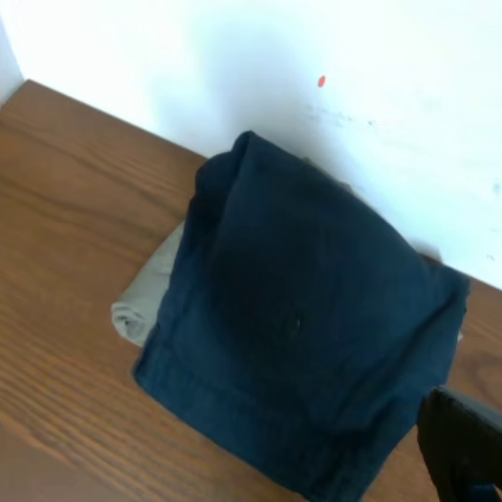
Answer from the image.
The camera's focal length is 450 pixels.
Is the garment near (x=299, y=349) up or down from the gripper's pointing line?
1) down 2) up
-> 1)
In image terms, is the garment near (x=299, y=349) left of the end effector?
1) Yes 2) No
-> 2)
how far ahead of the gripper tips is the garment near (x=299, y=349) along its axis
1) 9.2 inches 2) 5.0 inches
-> 1)
